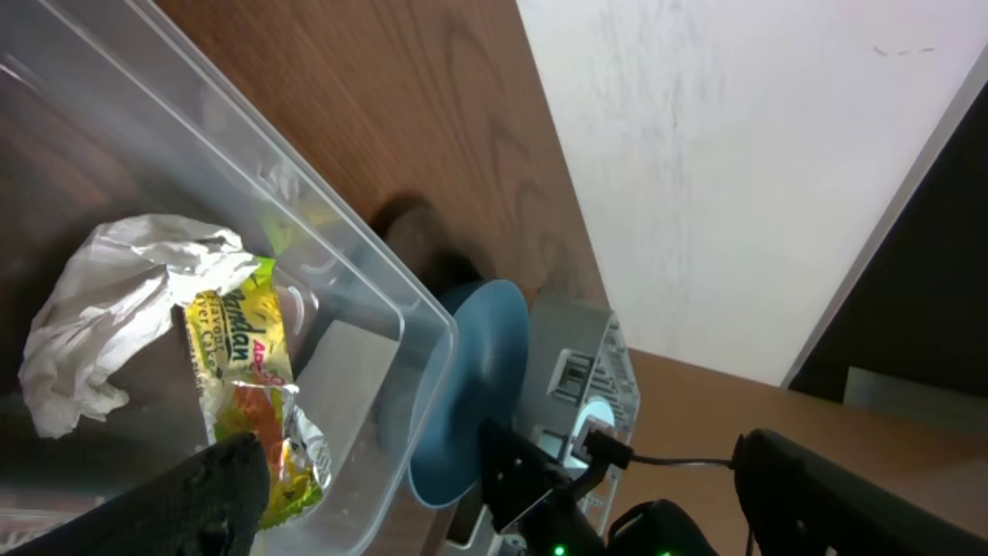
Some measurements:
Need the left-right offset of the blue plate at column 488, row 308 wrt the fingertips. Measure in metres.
0.009 to the left
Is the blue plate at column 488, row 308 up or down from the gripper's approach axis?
down
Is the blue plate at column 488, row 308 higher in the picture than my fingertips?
yes
